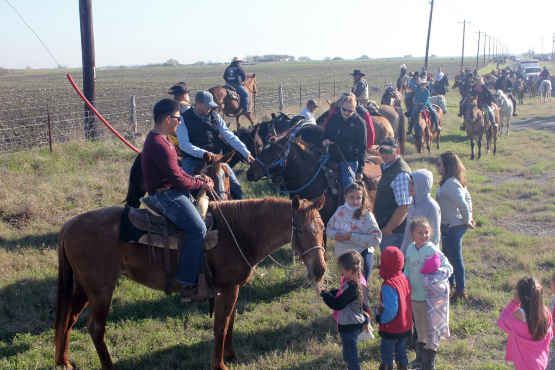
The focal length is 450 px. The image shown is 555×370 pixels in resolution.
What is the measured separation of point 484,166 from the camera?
12969 mm

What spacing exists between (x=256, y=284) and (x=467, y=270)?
3.09 meters

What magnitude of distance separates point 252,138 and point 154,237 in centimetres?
525

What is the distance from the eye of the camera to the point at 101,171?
985 centimetres

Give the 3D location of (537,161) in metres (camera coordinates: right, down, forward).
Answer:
(7.86, -0.71, 13.52)

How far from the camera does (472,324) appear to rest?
507 cm

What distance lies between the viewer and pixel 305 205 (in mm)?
4074

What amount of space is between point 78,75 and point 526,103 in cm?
5990

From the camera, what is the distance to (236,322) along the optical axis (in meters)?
5.29

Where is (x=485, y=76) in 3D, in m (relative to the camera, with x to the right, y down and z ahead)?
(14.20, -7.41, 30.52)

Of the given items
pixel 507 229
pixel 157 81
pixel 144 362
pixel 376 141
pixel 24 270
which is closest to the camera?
pixel 144 362

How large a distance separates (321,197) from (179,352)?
2.27 metres

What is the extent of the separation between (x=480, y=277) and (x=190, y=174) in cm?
432

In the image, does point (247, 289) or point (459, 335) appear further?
point (247, 289)

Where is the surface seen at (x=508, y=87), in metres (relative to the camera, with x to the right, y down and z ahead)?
(14.52, -6.11, 28.02)

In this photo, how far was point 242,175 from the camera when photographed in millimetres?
11102

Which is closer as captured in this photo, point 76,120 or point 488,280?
point 488,280

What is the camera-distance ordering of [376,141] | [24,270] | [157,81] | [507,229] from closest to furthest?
[24,270] < [507,229] < [376,141] < [157,81]

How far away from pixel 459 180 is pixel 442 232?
704 millimetres

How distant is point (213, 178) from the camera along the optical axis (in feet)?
18.9

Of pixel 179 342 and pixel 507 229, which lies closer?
pixel 179 342

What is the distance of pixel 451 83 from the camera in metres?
49.3

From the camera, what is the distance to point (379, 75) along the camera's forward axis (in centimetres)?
6438
